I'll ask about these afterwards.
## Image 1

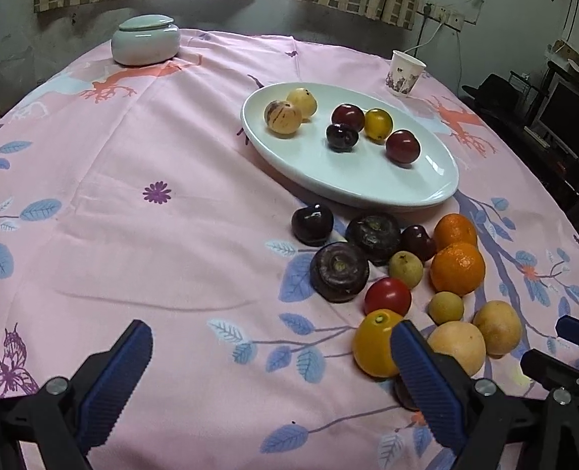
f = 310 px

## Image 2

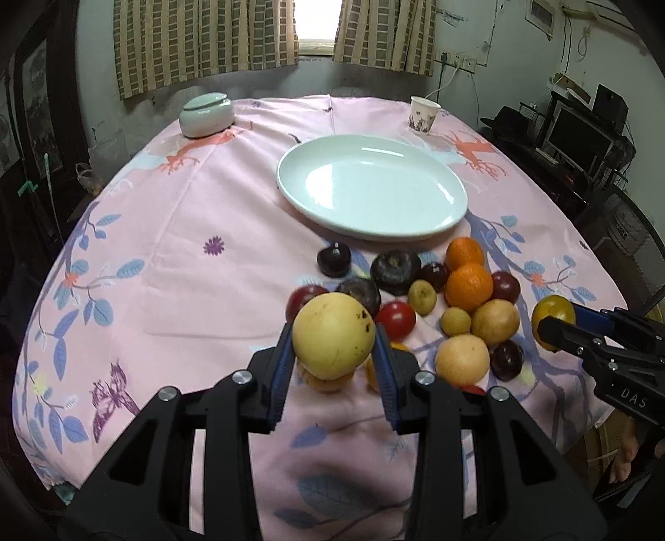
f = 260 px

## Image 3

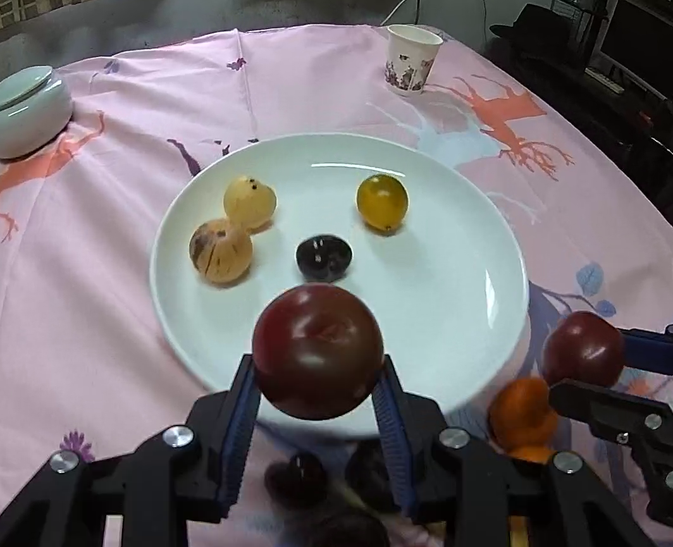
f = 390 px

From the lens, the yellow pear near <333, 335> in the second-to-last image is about 9.6 centimetres away.
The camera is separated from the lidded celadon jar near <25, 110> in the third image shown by 31.7 centimetres.
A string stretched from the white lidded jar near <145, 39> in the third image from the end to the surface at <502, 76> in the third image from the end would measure 162.4 centimetres.
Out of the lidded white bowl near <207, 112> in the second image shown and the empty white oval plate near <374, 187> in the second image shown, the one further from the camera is the lidded white bowl.
